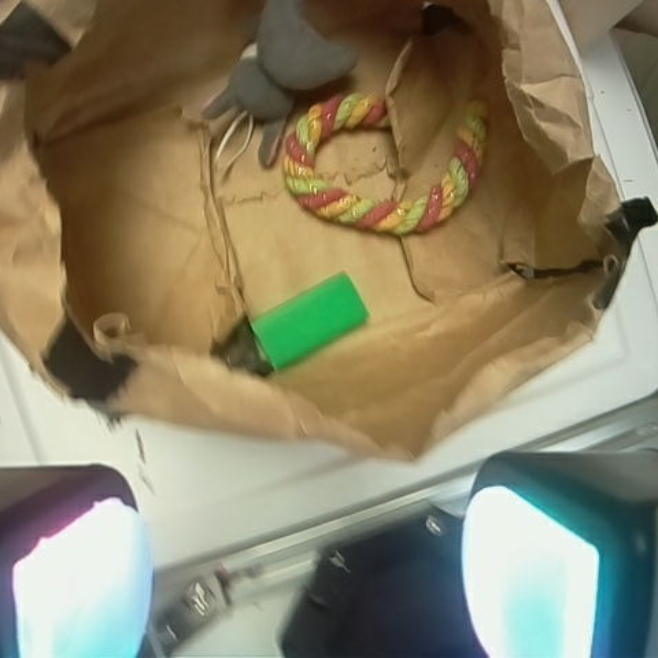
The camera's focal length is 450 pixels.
Please estimate the real-world length of the green block at <306, 322>, taking its longest visible dimension. (in mm)

61

Let me know the depth of the green block at <306, 322>. (in mm)

251

gripper aperture needed for the green block at <306, 322> (mm)?

31

